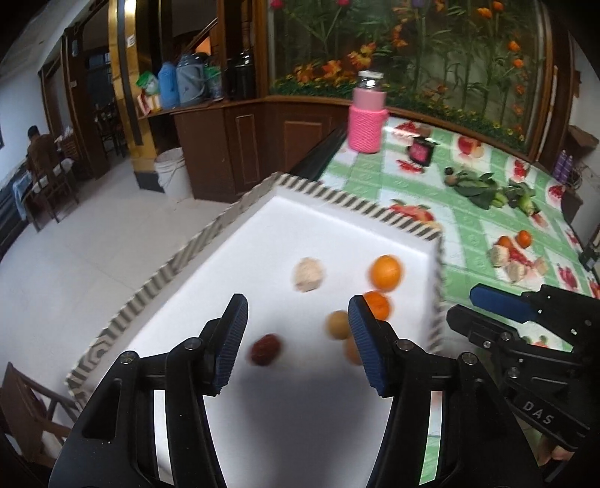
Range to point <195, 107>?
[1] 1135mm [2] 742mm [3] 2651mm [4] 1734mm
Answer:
[1] 1135mm
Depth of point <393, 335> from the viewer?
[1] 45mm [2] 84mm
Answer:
[2] 84mm
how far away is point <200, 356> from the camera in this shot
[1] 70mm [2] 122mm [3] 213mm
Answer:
[1] 70mm
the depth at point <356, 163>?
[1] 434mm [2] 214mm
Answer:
[1] 434mm
